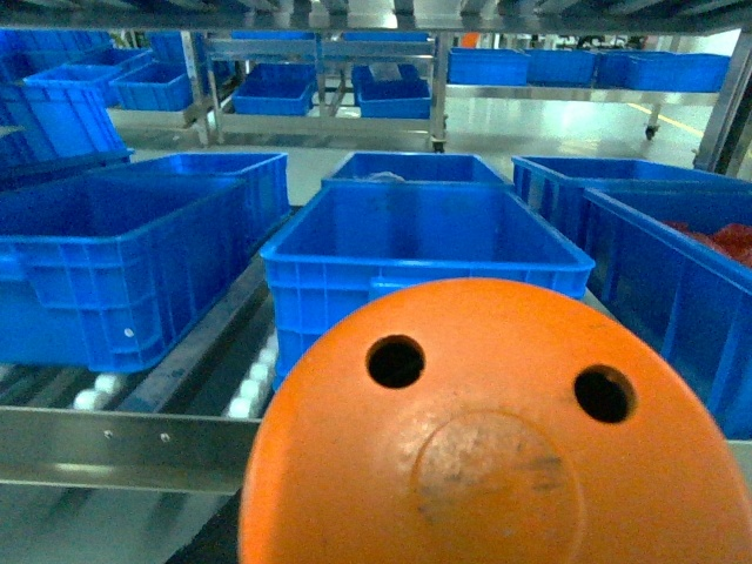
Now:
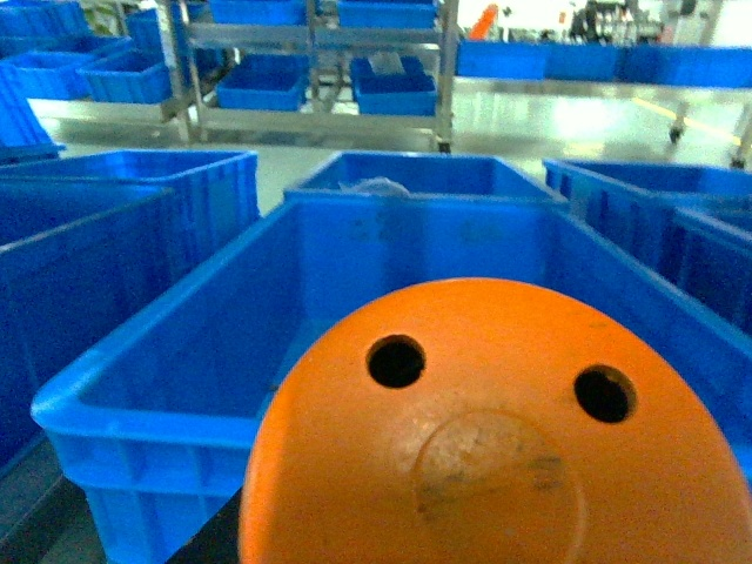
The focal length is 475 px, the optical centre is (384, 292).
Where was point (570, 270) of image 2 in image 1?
[510, 227]
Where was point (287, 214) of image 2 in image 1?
[326, 195]
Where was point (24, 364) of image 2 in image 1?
[188, 277]
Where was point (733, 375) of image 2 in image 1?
[558, 256]
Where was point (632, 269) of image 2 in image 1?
[533, 218]
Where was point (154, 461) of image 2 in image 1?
[307, 276]
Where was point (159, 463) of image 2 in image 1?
[309, 277]
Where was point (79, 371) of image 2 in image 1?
[267, 248]
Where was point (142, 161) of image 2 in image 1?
[195, 161]
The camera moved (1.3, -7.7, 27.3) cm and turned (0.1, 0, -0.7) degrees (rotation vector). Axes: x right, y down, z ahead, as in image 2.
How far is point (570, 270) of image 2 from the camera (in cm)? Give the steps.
In image 1: (510, 227)
Lens distortion: small
Corrected for the turn = (510, 227) rotated by (-0.1, 0, 0.7) degrees = (511, 229)
Parallax in x = 511 - 570 = -59 px
Pixels from centre = 511 - 384 = 127 px
Depth = (focal length * move right - pixels from centre * move ahead) / parallax = (475 * 1.3 - 127 * 27.3) / (-59) = (617.5 - 3467.1) / (-59) = -2849.6 / (-59) = 48.3 cm
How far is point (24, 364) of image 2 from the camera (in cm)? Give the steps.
In image 1: (188, 277)
Lens distortion: small
Corrected for the turn = (188, 277) rotated by (-0.1, 0, 0.7) degrees = (188, 275)
Parallax in x = 188 - 24 = 164 px
Pixels from centre = 188 - 384 = -196 px
Depth = (focal length * move right - pixels from centre * move ahead) / parallax = (475 * 1.3 - (-196) * 27.3) / 164 = (617.5 - (-5350.8)) / 164 = 5968.3 / 164 = 36.4 cm
